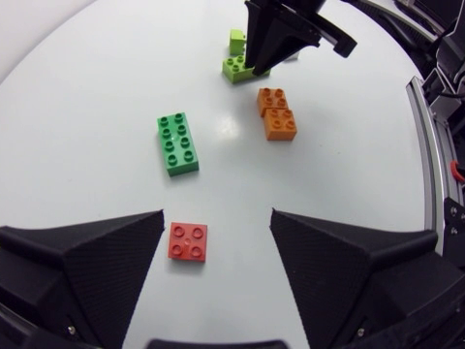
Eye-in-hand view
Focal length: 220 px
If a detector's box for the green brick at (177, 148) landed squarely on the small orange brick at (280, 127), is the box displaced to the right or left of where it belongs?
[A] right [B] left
[A]
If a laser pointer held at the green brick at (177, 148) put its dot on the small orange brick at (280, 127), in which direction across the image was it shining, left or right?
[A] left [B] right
[B]
